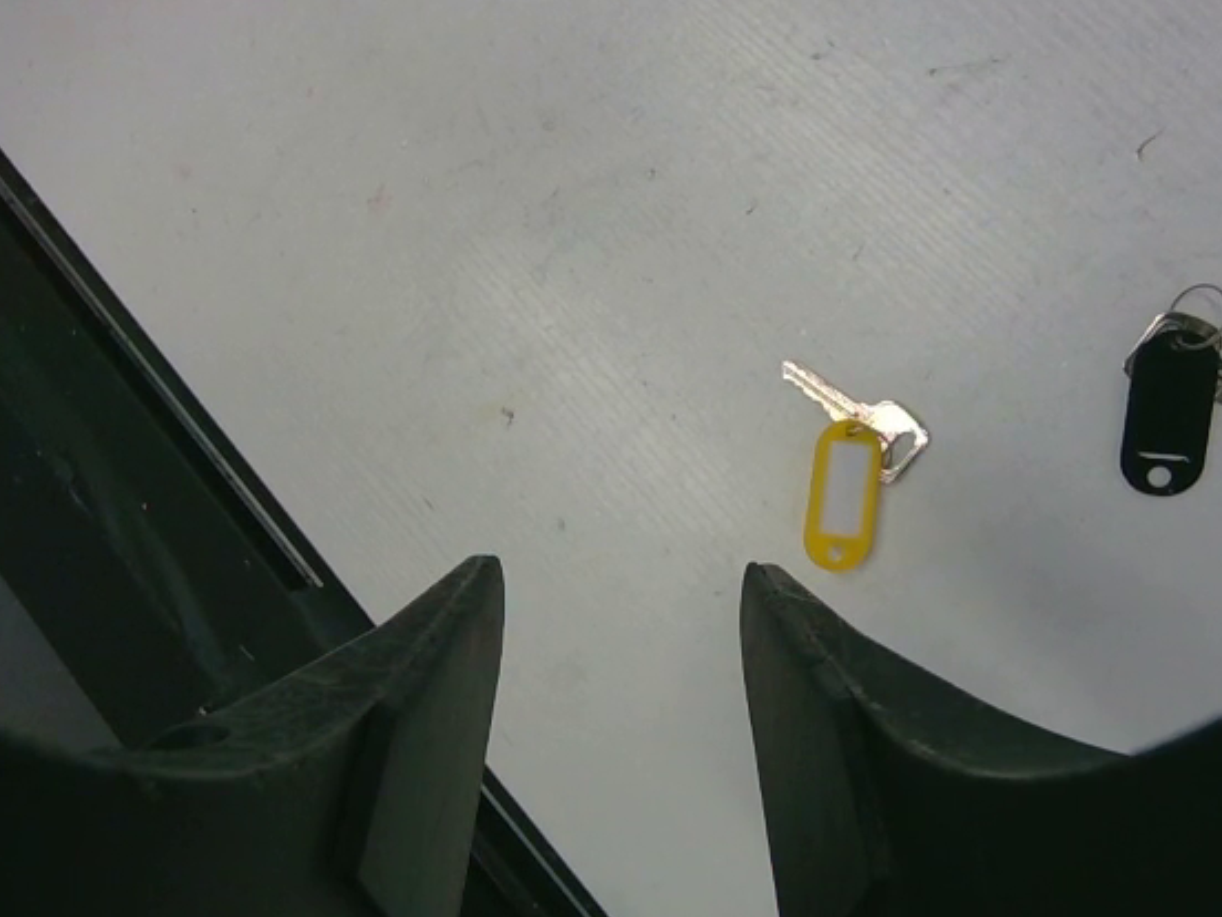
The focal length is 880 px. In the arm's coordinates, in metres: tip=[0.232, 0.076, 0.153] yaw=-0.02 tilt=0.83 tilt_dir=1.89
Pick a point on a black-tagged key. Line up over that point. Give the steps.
Black-tagged key: pixel (1176, 366)
Spot straight below the gripper: (783, 487)
Offset right in the picture ≈ 0.114 m
Offset up in the picture ≈ 0.040 m
Picture right, in the arm's axes = (cos(yaw), sin(yaw)) = (cos(-0.02), sin(-0.02)) = (1.000, -0.020)
Picture up, in the arm's axes = (-sin(yaw), cos(yaw)) = (0.020, 1.000)
Move = offset right × picture right + offset up × picture up = 0.114 × (1.000, -0.020) + 0.040 × (0.020, 1.000) = (0.115, 0.038) m
New position = tip + move = (0.232, 0.076) + (0.115, 0.038) = (0.347, 0.114) m
Length of the move = √(0.115² + 0.038²) = 0.121 m
Lined up before moving (within 0.02 m)? 0.121 ≥ 0.02, so no
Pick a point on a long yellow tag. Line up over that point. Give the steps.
Long yellow tag: pixel (842, 519)
Spot straight below the gripper: (783, 487)
Offset right in the picture ≈ 0.021 m
Offset up in the picture ≈ -0.009 m
Picture right, in the arm's axes = (cos(yaw), sin(yaw)) = (cos(-0.02), sin(-0.02)) = (1.000, -0.020)
Picture up, in the arm's axes = (-sin(yaw), cos(yaw)) = (0.020, 1.000)
Move = offset right × picture right + offset up × picture up = 0.021 × (1.000, -0.020) + (-0.009) × (0.020, 1.000) = (0.021, -0.009) m
New position = tip + move = (0.232, 0.076) + (0.021, -0.009) = (0.253, 0.067) m
Length of the move = √(0.021² + (-0.009)²) = 0.023 m
Lined up before moving (within 0.02 m)? 0.023 ≥ 0.02, so no
